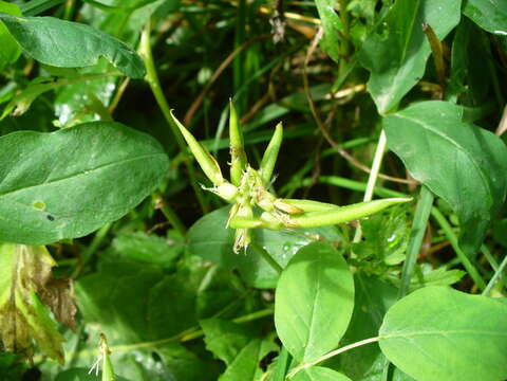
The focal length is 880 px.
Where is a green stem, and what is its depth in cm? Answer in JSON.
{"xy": [167, 111], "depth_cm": 28.0}
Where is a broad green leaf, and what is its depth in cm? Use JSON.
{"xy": [250, 261], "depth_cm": 28.0}
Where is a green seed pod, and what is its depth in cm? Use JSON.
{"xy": [342, 213], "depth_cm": 20.9}
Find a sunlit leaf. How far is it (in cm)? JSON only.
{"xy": [314, 302], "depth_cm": 23.5}
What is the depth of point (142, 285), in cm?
31.1
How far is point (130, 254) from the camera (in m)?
0.325
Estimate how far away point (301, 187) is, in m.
0.343
